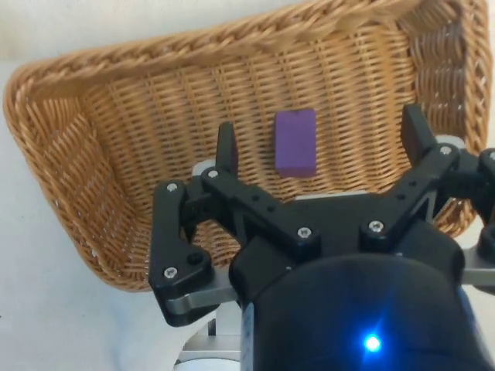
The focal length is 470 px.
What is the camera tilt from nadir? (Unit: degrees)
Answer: 34
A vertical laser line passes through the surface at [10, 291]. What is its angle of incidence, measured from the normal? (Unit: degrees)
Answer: 0
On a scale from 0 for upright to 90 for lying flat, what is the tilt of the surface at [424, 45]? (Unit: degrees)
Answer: 24
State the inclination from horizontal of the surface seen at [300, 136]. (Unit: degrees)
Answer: 38
